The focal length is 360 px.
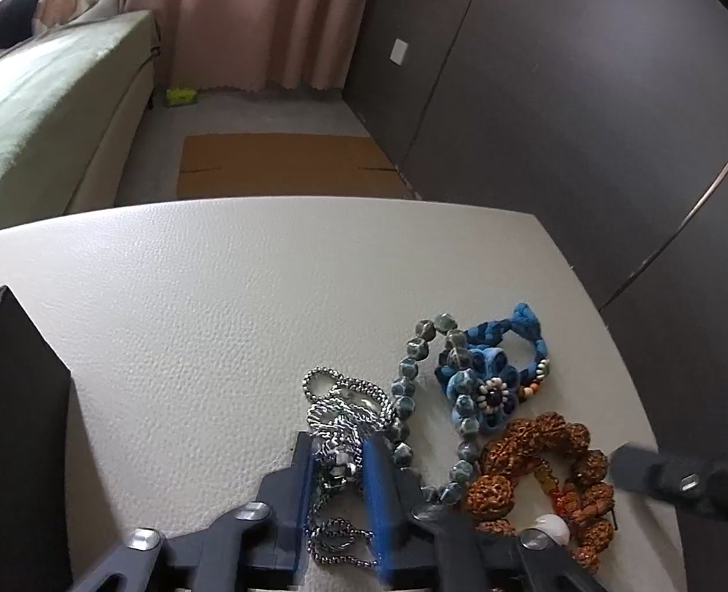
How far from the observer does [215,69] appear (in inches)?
43.34

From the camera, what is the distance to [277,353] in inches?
5.51

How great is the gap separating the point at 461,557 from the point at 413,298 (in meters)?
0.132

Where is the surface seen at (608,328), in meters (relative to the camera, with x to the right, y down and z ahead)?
(0.412, 0.037, 0.501)

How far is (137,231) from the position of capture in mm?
159

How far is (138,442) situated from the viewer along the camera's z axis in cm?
10.2

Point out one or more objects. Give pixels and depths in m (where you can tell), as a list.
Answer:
- brown seed bracelet (544, 468)
- white desk (195, 305): 0.143 m
- teal bead strand (407, 404)
- blue flower bracelet (495, 370)
- silver chain (340, 410)

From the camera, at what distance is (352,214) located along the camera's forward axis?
0.677 ft

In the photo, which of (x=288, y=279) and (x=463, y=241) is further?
(x=463, y=241)

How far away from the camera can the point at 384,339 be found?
0.158 m

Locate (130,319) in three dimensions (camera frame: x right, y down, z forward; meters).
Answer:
(-0.099, 0.007, 0.130)

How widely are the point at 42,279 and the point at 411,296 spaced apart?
19.0cm

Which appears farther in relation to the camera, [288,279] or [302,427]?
[288,279]

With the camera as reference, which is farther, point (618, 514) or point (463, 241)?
point (463, 241)

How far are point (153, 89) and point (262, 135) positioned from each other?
0.566 metres

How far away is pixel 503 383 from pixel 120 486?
0.508 ft

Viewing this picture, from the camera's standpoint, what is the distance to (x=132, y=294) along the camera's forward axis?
0.450 ft

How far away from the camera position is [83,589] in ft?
0.107
